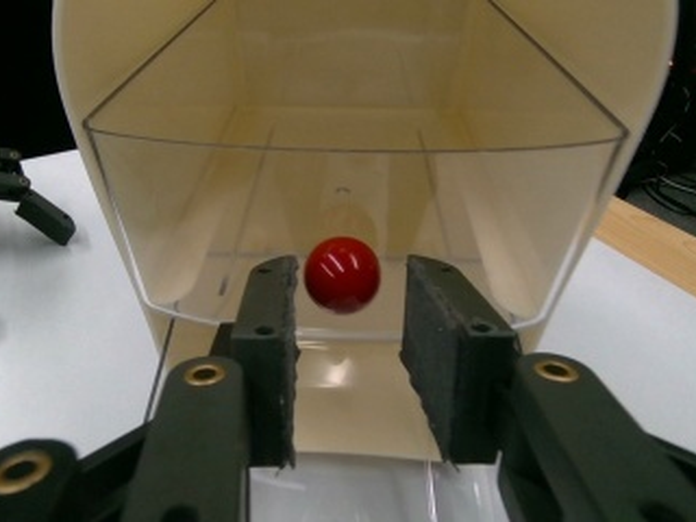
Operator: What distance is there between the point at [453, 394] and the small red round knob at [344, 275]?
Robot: Somewhere around 4 cm.
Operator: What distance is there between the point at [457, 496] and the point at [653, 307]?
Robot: Somewhere around 19 cm.
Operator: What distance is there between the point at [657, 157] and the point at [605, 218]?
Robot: Somewhere around 174 cm.
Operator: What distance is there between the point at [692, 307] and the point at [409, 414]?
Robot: Somewhere around 21 cm.
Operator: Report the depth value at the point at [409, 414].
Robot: The point at [409, 414] sits about 22 cm away.
